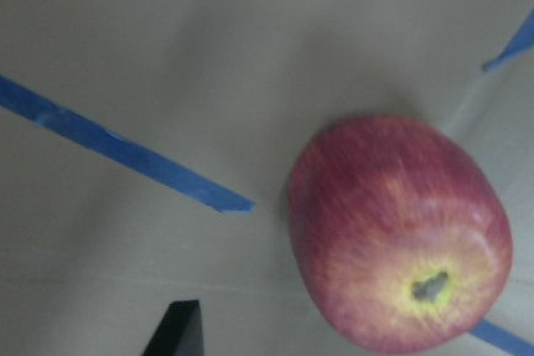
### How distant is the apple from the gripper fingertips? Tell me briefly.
It measures 3.1 cm.

